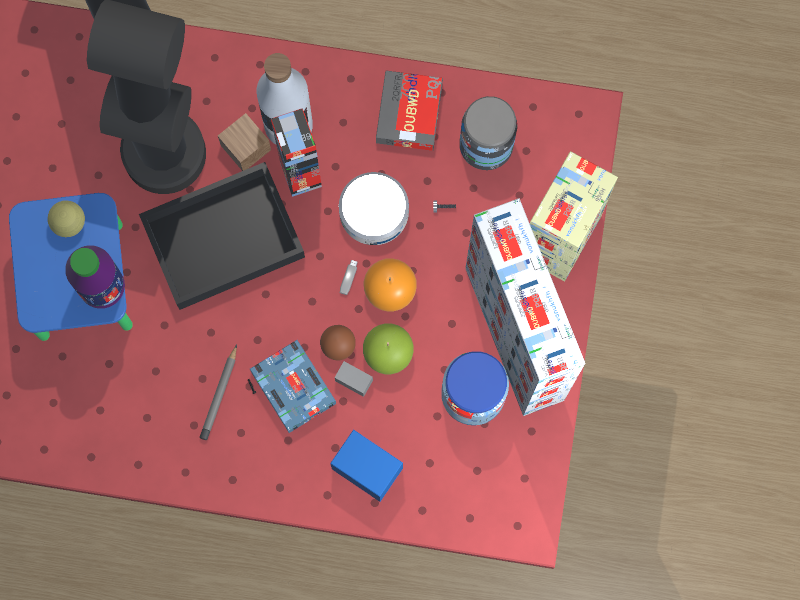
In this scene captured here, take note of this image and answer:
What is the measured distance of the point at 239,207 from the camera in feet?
7.89

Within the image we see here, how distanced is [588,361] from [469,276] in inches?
34.88

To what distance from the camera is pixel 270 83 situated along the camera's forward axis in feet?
7.32

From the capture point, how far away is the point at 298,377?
233.9cm

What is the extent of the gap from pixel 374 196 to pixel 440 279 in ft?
0.42

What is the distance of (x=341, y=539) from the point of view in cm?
316.9

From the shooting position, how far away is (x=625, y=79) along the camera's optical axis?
332.3 cm

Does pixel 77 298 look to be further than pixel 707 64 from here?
No

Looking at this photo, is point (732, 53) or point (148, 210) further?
point (732, 53)

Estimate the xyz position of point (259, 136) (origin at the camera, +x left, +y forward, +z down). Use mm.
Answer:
(170, 2381, -198)

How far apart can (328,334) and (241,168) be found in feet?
0.79

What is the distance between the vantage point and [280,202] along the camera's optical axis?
2374mm

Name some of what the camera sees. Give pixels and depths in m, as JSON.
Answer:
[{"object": "can", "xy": [373, 208], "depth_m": 2.373}, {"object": "bottle", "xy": [281, 92], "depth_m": 2.249}]

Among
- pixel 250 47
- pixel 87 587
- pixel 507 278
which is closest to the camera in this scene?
pixel 507 278

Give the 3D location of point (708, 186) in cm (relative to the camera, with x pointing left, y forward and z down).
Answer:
(-51.6, 328.6, -19.0)

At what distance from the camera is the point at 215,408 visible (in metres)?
2.35

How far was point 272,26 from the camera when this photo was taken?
3.34 metres

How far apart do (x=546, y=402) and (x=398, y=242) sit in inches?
10.77
